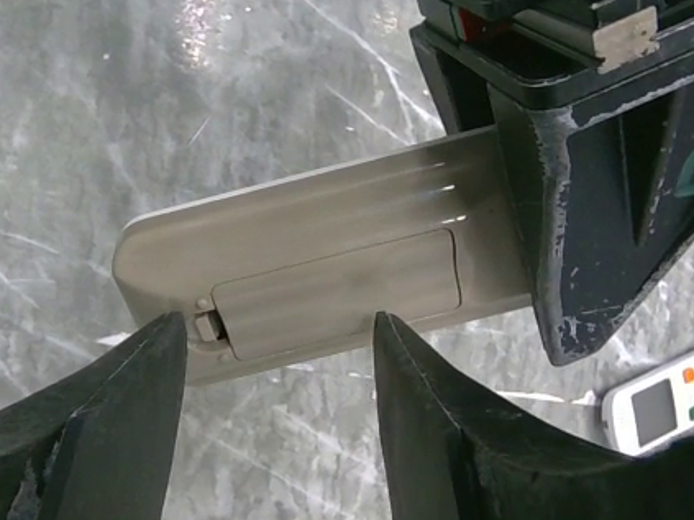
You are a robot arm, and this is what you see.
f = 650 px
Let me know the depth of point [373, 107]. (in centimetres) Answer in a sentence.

The scene depth at point [373, 107] is 33.5 centimetres.

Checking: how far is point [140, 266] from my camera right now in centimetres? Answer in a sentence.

The depth of point [140, 266] is 14.3 centimetres.

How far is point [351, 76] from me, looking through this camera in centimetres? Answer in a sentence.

The distance between the lens and point [351, 76] is 32.8 centimetres.

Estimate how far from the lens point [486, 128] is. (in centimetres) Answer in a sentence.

The distance between the lens and point [486, 128] is 14.6 centimetres.

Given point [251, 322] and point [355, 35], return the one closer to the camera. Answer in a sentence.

Comparing point [251, 322] with point [355, 35], the nearer to the camera is point [251, 322].

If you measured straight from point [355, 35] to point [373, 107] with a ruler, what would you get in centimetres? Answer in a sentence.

The straight-line distance between point [355, 35] and point [373, 107] is 3.7 centimetres.

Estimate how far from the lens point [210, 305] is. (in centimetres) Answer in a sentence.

Measured from the camera, point [210, 305] is 14.6 centimetres away.

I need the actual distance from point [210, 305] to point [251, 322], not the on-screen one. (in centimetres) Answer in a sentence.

From point [210, 305] to point [251, 322] it is 1.0 centimetres.

